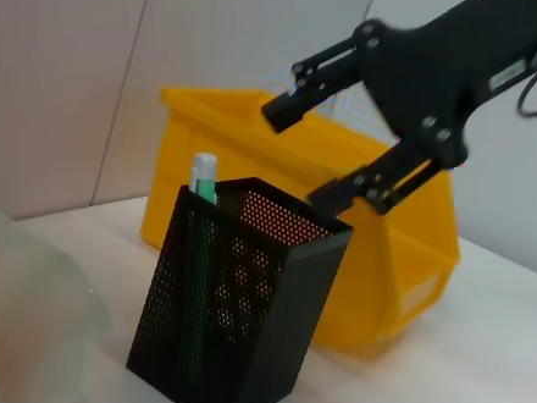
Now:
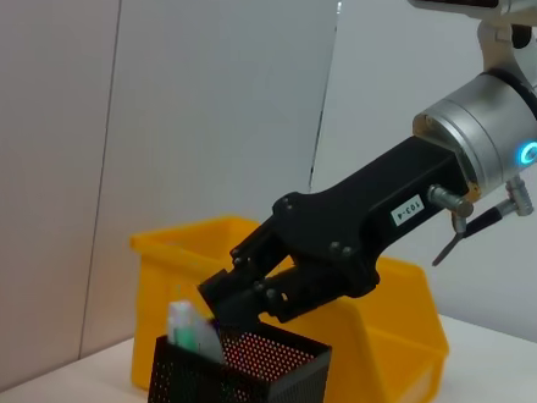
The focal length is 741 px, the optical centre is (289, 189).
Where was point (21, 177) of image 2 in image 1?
[59, 6]
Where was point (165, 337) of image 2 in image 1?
[187, 186]
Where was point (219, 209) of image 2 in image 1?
[249, 85]
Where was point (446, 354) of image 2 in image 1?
[455, 263]
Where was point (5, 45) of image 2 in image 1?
out of view
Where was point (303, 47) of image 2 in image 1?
out of view
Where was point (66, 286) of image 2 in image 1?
[88, 130]
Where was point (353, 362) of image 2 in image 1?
[368, 249]
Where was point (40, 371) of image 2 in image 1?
[52, 209]
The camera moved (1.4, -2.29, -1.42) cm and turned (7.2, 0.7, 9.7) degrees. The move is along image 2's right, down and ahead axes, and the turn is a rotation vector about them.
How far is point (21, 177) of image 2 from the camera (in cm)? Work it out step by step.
Same point in image 1: (59, 6)
Lens distortion: small
Without the rotation = (59, 6) rotated by (-7.2, -0.7, -9.7) degrees = (34, 142)
Disparity in y = 142 - 177 = -35 px
Pixels from centre = 142 - 189 = -47 px
Depth = (focal length · move down - pixels from centre · move ahead) / disparity = (741 · (-2.29) - (-47) · (-1.42)) / (-35) = (-1696.89 - 66.74) / (-35) = -1763.63 / (-35) = 50.4 cm
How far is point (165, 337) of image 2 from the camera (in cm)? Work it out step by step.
Same point in image 1: (187, 186)
Lens distortion: small
Without the rotation = (187, 186) rotated by (-7.2, -0.7, -9.7) degrees = (186, 297)
Disparity in y = 297 - 337 = -40 px
Pixels from centre = 297 - 189 = 108 px
Depth = (focal length · move down - pixels from centre · move ahead) / disparity = (741 · (-2.29) - 108 · (-1.42)) / (-40) = (-1696.89 - (-153.36)) / (-40) = -1543.53 / (-40) = 38.6 cm
